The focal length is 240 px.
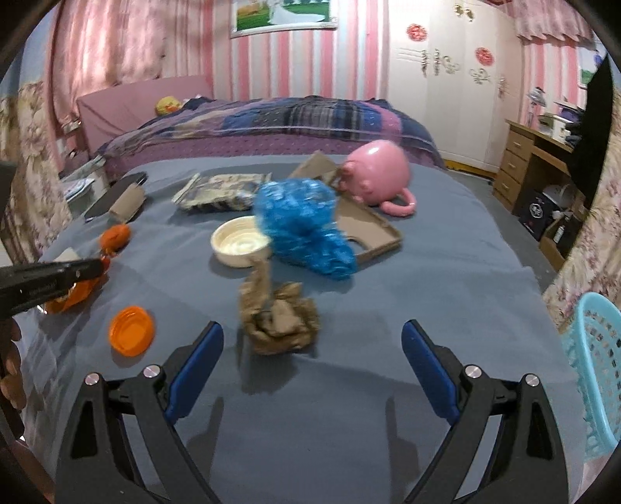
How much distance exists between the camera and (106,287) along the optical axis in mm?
173

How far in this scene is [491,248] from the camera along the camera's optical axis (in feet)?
0.71

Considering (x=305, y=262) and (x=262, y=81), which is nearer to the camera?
(x=305, y=262)

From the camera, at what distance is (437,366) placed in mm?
72

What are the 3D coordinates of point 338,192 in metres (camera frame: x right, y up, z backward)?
(0.035, 0.080, -0.297)

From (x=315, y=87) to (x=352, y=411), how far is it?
10.052 ft

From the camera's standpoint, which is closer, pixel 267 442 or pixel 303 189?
pixel 267 442

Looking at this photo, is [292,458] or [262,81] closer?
[292,458]

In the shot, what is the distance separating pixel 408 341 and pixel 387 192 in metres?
0.20

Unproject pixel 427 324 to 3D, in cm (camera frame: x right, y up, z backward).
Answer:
(8.3, -5.0, -15.1)

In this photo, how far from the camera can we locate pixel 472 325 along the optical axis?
0.15 meters

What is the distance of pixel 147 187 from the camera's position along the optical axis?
13.35 inches

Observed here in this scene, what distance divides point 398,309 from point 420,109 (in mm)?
2421

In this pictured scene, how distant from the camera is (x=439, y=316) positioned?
6.09 inches

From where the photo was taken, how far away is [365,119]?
0.91 metres

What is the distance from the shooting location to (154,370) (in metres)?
0.06

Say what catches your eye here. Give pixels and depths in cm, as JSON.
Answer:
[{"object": "crumpled brown paper", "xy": [280, 322], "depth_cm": 12.6}]

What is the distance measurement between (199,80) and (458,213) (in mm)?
3281
